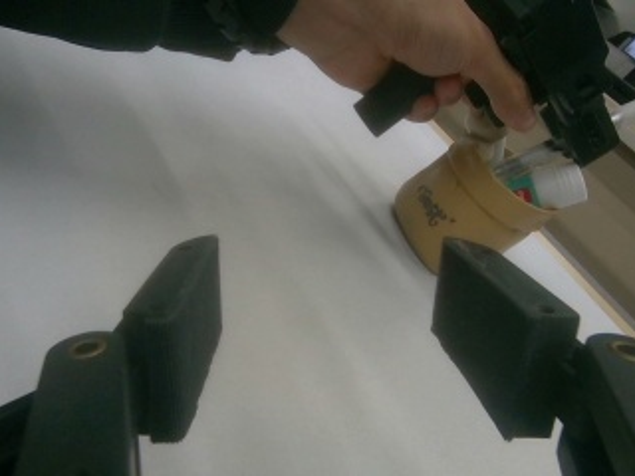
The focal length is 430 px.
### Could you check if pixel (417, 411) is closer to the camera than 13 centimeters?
No.

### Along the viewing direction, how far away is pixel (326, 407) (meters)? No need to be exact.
0.19 meters.

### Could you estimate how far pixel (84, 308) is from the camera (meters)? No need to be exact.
0.16 meters.

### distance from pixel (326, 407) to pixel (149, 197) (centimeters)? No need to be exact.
13 centimeters.

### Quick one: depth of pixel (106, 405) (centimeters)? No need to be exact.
5 centimeters.

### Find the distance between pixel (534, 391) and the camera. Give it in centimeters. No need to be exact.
7 centimeters.

